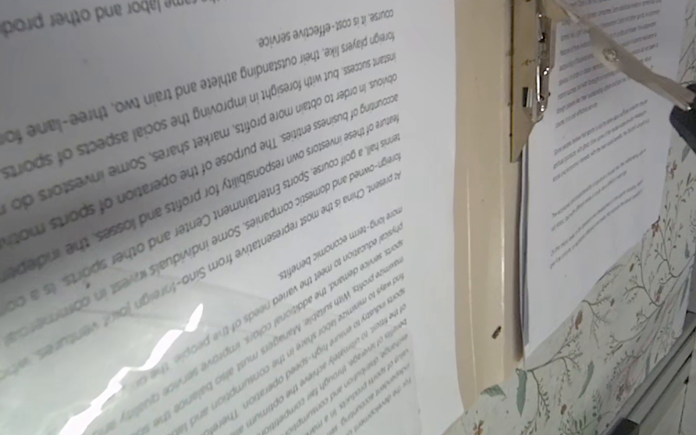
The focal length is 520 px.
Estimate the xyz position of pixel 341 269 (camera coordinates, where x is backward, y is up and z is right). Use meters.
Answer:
(-0.179, -0.016, -0.004)

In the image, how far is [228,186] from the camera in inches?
5.40

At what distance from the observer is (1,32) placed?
3.56 inches

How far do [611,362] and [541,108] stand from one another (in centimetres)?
25.1

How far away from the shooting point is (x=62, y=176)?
0.342 feet

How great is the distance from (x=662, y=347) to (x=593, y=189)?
291 mm

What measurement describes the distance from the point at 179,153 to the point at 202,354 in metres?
0.053

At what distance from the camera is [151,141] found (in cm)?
11.8

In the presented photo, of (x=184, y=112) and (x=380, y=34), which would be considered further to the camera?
(x=380, y=34)

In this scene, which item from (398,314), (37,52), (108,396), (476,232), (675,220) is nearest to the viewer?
(37,52)

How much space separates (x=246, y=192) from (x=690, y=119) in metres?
0.164

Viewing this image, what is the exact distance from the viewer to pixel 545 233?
0.972 feet

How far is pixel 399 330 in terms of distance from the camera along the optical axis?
0.694 feet

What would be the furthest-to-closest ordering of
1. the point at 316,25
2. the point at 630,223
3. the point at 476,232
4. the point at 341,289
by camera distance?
the point at 630,223 → the point at 476,232 → the point at 341,289 → the point at 316,25

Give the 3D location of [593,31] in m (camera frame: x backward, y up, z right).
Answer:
(-0.294, 0.092, 0.124)

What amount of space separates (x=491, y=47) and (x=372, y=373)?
13.0 centimetres

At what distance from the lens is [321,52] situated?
153 mm

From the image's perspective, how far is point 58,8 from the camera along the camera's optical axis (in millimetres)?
97

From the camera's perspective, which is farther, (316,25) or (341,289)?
(341,289)

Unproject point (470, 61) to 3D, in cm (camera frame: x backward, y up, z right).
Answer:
(-21.0, 5.7, 4.5)

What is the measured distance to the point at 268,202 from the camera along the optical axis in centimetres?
14.9

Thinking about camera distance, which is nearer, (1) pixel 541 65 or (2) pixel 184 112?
(2) pixel 184 112

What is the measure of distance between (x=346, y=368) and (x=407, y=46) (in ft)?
0.351
